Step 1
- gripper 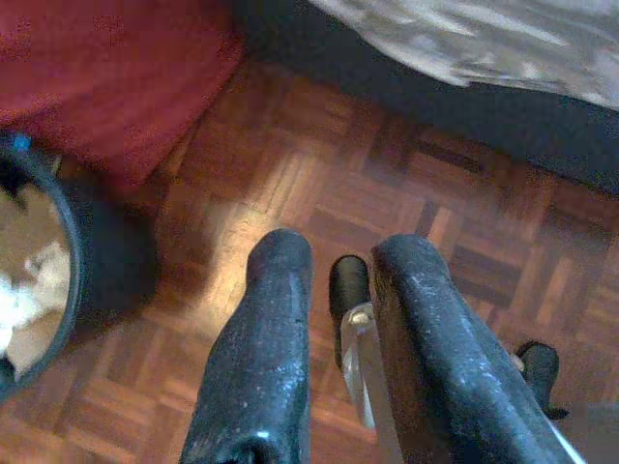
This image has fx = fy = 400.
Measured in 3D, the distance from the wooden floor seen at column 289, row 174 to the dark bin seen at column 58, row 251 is 368 millimeters.
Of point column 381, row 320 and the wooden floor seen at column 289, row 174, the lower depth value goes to point column 381, row 320.
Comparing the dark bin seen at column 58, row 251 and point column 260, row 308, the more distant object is the dark bin seen at column 58, row 251.
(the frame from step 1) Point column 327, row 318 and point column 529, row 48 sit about 475 millimeters from each other.
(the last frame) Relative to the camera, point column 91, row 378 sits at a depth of 687 millimeters.
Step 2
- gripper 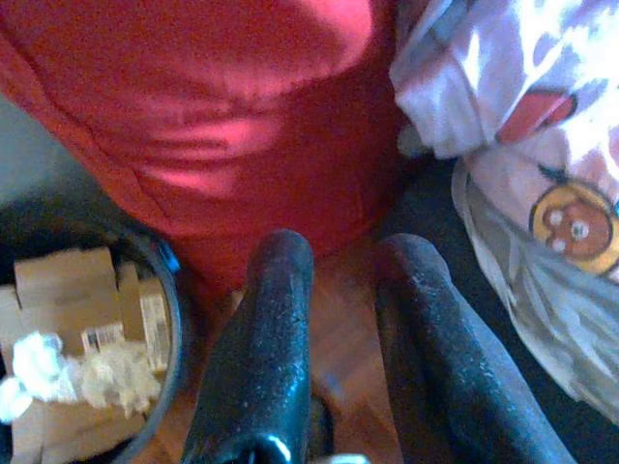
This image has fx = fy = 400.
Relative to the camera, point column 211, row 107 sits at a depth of 237 millimeters.
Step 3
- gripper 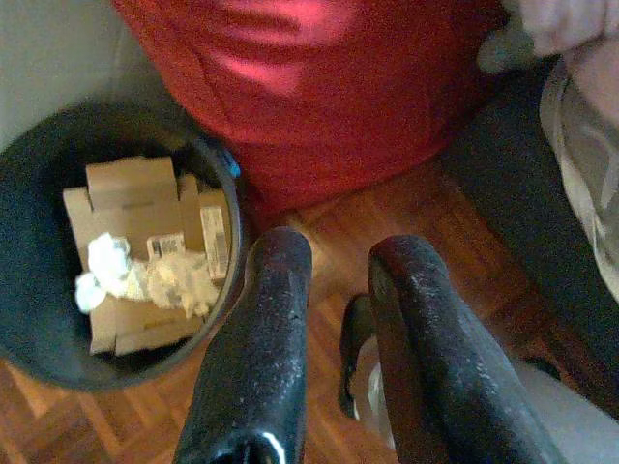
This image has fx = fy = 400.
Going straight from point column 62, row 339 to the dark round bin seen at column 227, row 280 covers 222 millimeters.
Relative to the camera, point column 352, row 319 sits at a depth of 626 millimeters.
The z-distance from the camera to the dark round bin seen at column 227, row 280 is 394 millimeters.
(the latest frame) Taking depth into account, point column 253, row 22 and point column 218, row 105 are 110 millimeters apart.
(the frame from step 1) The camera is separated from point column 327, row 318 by 668 millimeters.
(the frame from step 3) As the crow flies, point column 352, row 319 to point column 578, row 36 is 464 millimeters.
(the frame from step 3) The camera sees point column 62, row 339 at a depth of 448 millimeters.
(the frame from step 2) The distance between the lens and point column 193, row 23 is 170 millimeters.
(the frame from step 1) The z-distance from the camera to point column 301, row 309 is 71 millimeters.
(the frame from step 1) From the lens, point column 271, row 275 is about 77 millimeters away.
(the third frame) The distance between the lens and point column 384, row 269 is 88 millimeters.
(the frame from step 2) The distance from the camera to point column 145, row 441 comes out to 374 millimeters.
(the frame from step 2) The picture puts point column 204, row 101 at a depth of 227 millimeters.
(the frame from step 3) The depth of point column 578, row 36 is 280 millimeters.
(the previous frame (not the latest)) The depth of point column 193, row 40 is 178 millimeters.
